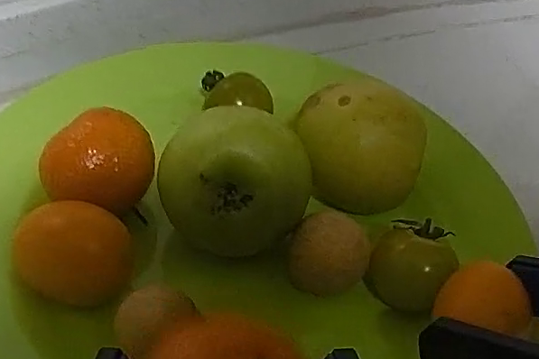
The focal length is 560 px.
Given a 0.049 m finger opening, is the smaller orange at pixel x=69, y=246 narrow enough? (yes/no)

yes

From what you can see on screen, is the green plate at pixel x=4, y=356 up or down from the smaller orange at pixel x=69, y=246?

down

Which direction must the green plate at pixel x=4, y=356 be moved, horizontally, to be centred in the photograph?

right

